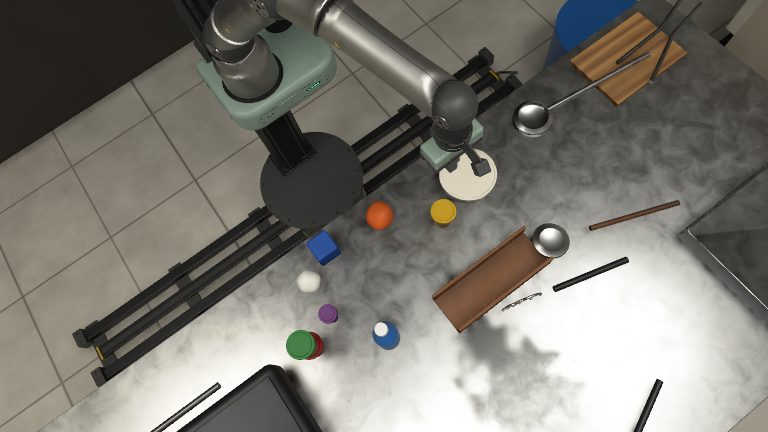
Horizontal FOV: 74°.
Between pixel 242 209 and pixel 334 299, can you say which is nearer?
pixel 334 299

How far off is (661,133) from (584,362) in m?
0.627

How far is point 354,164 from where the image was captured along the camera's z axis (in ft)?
6.752

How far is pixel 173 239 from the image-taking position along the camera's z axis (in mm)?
2290

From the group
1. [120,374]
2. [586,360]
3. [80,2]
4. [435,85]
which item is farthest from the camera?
[80,2]

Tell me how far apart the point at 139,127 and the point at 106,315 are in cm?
91.1

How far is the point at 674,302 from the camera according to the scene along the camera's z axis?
1.185 m

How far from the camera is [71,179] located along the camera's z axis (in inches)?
96.25

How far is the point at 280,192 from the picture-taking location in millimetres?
2049

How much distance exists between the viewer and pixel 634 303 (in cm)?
119.3

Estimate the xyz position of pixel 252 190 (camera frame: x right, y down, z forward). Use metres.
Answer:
(-0.598, -0.116, 2.332)

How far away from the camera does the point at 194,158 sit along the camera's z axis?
2416 millimetres

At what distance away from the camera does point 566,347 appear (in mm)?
1176

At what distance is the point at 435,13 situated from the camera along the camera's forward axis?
255.4cm

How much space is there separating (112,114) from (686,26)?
245.9 cm

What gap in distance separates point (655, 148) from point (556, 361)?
60.5 cm

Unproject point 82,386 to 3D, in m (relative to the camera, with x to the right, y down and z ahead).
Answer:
(-1.243, 0.703, 2.113)

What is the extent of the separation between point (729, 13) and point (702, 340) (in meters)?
1.958

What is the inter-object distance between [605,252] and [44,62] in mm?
2391

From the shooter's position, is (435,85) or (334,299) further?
(334,299)

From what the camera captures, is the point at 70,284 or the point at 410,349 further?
the point at 70,284

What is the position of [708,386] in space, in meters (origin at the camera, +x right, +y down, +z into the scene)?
(0.710, 0.373, 1.121)

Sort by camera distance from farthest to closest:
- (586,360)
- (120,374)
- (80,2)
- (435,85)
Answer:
(80,2)
(120,374)
(586,360)
(435,85)
